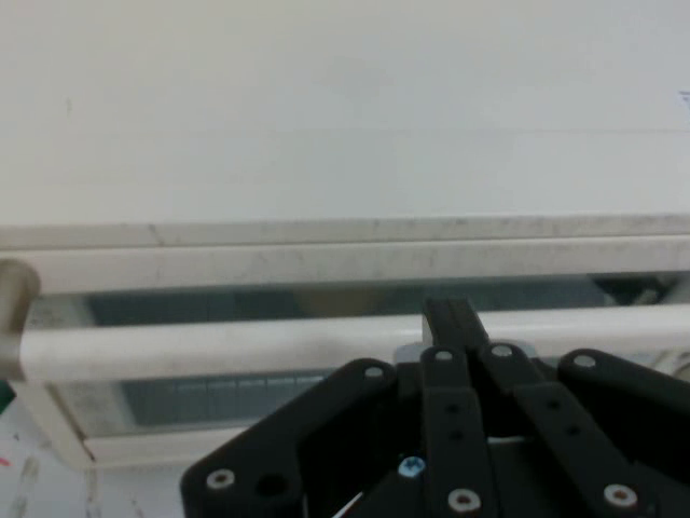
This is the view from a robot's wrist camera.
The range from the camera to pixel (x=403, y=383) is fourteen centimetres.
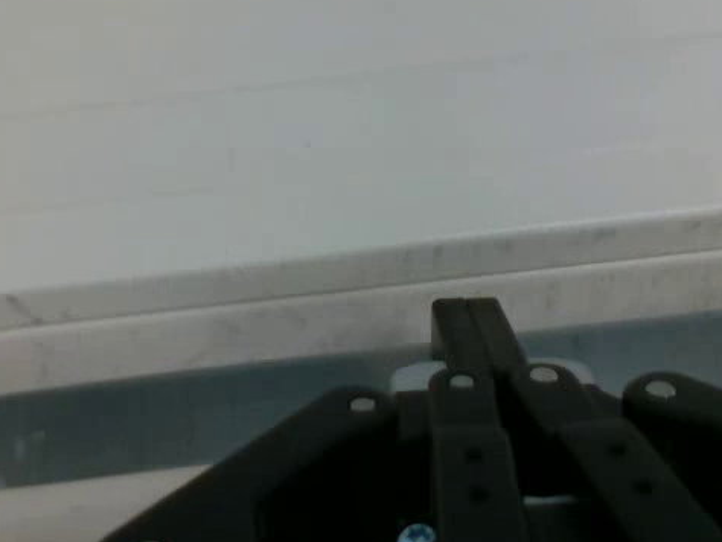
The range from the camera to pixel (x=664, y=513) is eleven centimetres.
